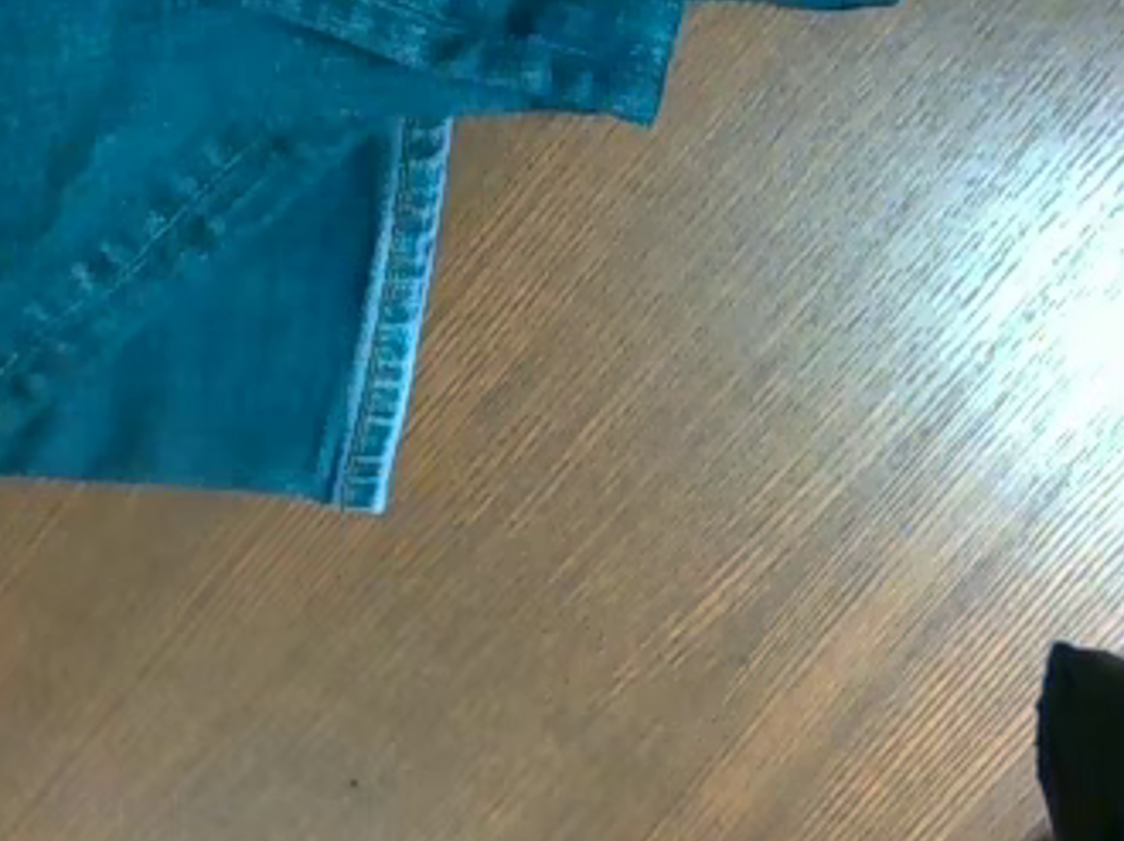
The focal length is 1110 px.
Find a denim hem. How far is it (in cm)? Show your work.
Pixel: (424, 134)
Endpoints: (358, 510), (431, 121)
Span in the image = √((431 - 358)² + (510 - 121)²) = 396 px
Real span ≈ 10.3 cm
Distance from the camera = focal length × real span / span in the image = 1110 × 10.3 / 396 = 28.9 cm
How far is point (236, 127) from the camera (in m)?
0.268
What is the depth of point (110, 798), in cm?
31.7
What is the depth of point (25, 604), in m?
0.307
